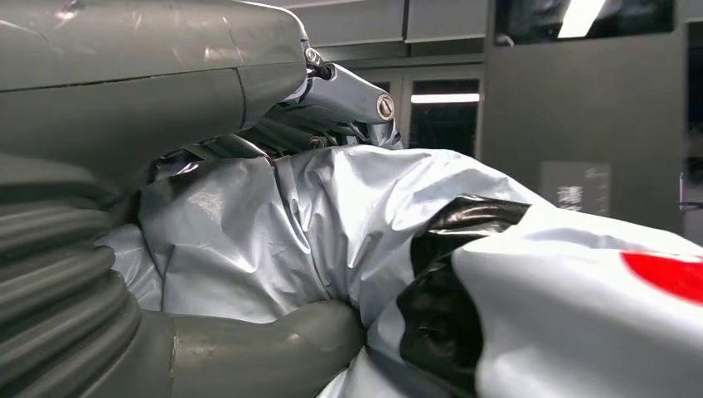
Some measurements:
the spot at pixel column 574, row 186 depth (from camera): 25.1 centimetres
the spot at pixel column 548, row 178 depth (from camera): 25.8 centimetres
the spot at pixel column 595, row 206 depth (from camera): 24.3 centimetres
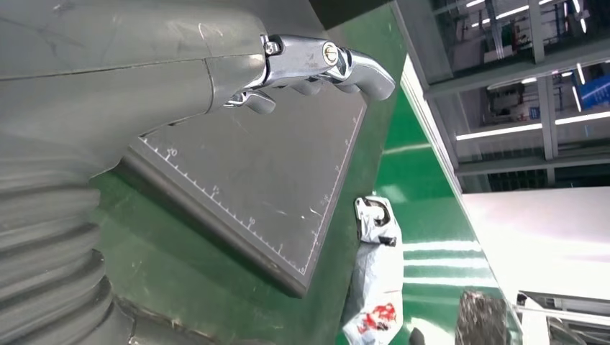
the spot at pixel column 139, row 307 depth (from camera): 22.9 centimetres
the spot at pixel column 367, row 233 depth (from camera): 48.4 centimetres
